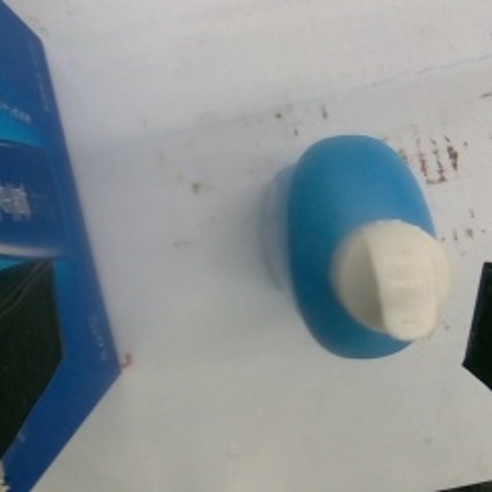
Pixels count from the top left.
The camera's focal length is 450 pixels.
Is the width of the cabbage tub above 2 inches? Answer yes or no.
I can't spot any cabbage tub.
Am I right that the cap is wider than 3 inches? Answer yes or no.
No.
